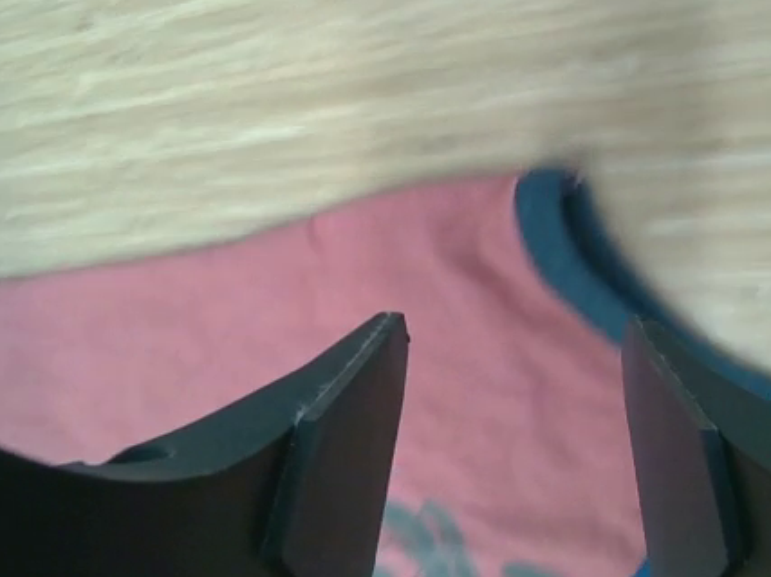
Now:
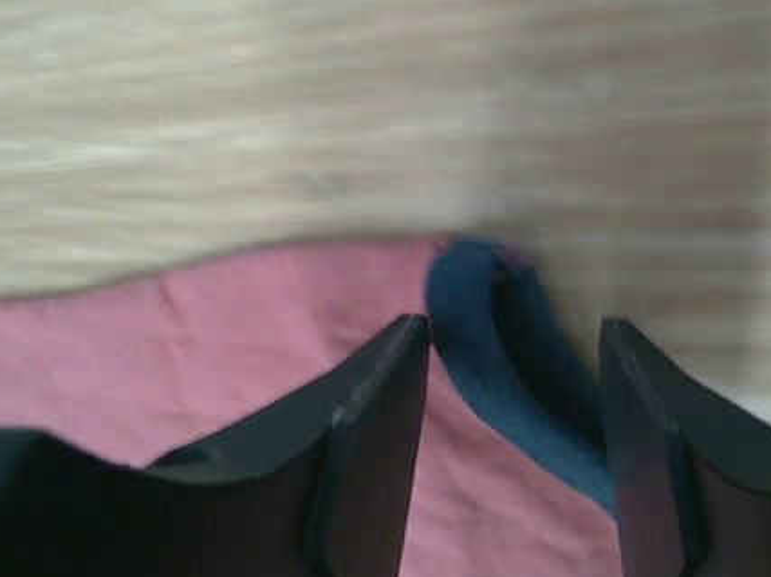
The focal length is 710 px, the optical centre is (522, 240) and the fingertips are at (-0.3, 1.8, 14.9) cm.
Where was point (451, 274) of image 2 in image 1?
[532, 190]
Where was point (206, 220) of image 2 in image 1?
[347, 175]
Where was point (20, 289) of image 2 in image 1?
[189, 243]
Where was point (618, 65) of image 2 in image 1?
[643, 48]
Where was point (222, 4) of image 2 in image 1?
[371, 22]
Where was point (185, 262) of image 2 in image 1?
[327, 208]
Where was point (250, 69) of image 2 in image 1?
[387, 65]
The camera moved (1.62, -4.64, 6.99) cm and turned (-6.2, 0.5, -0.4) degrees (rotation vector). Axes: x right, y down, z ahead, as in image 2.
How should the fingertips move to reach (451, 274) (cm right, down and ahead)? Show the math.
In image 1: (532, 190)
Lens distortion: small
Without the rotation = (532, 190) rotated by (6.2, -0.5, 0.4) degrees = (527, 112)
Parallax in y = 112 - 274 = -162 px
Pixels from centre = 112 - 240 = -128 px
Depth = (focal length * move down - pixels from centre * move ahead) / parallax = (710 * (-4.64) - (-128) * 6.99) / (-162) = (-3294.4 - (-894.72)) / (-162) = -2399.68 / (-162) = 14.8 cm
Right of the camera = (x - centre x) * depth / focal length = (451 - 522) * 14.8 / 710 = -1.5 cm
Down from the camera = (y - centre y) * depth / focal length = (274 - 240) * 14.8 / 710 = 0.7 cm
From the fingertips = (right, down, depth) - fingertips = (-1.5, 0.7, 14.8) - (-0.3, 1.8, 14.9) = (-1.2, -1.1, -0.1) cm
Between the fingers? maybe
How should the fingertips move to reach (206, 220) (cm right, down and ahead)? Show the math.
In image 1: (347, 175)
Lens distortion: small
Without the rotation = (347, 175) rotated by (6.2, -0.5, 0.4) degrees = (338, 95)
Parallax in x = 338 - 206 = 132 px
Pixels from centre = 338 - 522 = -184 px
Depth = (focal length * move right - pixels from centre * move ahead) / parallax = (710 * 1.62 - (-184) * 6.99) / 132 = (1150.2 - (-1286.16)) / 132 = 2436.36 / 132 = 18.5 cm
Right of the camera = (x - centre x) * depth / focal length = (206 - 522) * 18.5 / 710 = -8.2 cm
Down from the camera = (y - centre y) * depth / focal length = (220 - 240) * 18.5 / 710 = -0.5 cm
From the fingertips = (right, down, depth) - fingertips = (-8.2, -0.5, 18.5) - (-0.3, 1.8, 14.9) = (-7.9, -2.3, 3.6) cm
Between the fingers? no
